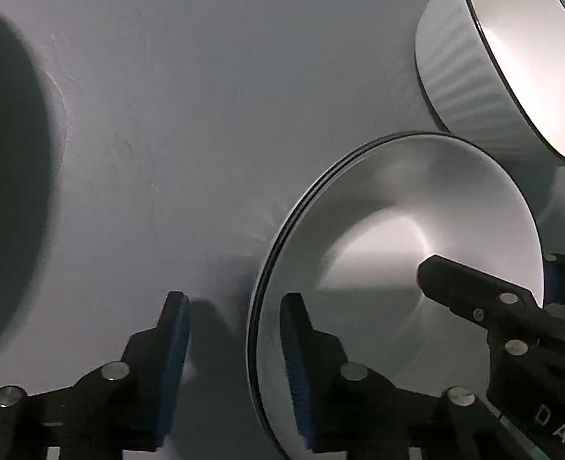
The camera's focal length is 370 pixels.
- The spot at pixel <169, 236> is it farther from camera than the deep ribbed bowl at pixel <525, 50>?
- No
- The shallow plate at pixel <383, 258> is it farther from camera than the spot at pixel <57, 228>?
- Yes
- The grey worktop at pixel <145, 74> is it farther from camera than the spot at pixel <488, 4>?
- No
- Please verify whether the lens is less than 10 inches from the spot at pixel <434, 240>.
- Yes
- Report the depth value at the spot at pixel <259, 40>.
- 142 millimetres
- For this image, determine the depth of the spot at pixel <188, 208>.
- 135 millimetres
